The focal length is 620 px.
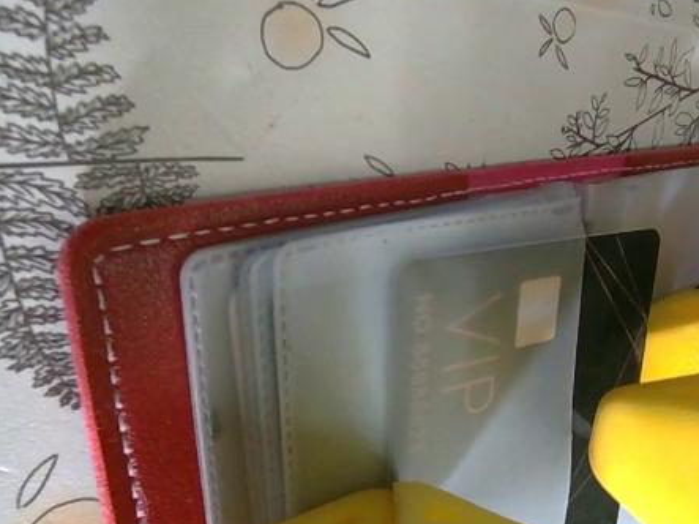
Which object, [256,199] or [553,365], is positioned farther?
[553,365]

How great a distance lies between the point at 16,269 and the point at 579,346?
92 mm

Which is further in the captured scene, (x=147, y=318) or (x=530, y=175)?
(x=530, y=175)

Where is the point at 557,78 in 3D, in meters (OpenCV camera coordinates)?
(0.036, -0.032, 0.106)

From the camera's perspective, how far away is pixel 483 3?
92mm

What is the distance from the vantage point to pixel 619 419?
92 mm

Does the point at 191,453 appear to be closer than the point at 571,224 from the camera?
Yes

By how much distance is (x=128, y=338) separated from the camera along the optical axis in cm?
7.0

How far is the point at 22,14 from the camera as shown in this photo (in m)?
0.06

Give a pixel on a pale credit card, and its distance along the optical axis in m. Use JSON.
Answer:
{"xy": [485, 368], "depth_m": 0.098}

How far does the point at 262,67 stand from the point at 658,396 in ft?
0.24

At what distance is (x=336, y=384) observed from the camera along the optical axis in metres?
0.08

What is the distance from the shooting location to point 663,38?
4.75 inches

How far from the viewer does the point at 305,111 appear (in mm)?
80

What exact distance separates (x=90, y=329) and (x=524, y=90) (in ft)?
0.25

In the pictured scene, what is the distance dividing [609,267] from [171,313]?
3.21 inches

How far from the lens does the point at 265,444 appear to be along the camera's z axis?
0.08m

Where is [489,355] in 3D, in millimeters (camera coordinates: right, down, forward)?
(23, 15, 98)
